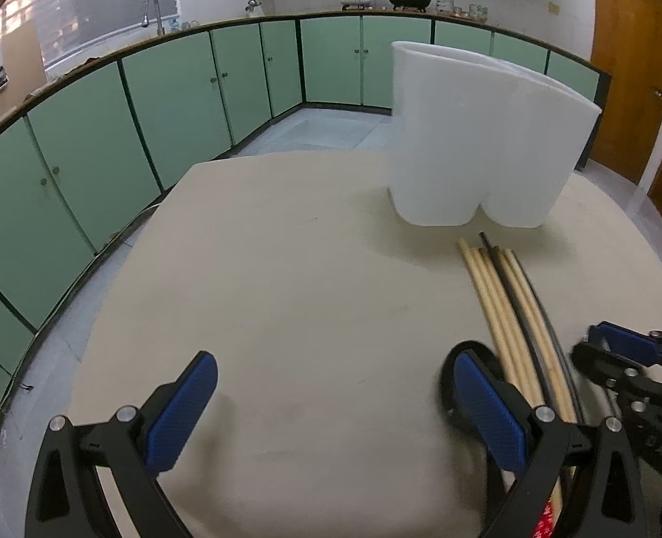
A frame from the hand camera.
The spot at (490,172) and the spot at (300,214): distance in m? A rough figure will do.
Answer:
The distance of the spot at (490,172) from the spot at (300,214) is about 0.15 metres.
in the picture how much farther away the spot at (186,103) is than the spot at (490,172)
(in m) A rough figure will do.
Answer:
In this image, the spot at (186,103) is behind the spot at (490,172) by roughly 0.88 metres.
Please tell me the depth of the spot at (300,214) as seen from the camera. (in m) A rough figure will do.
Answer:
The depth at the spot at (300,214) is 0.22 metres.
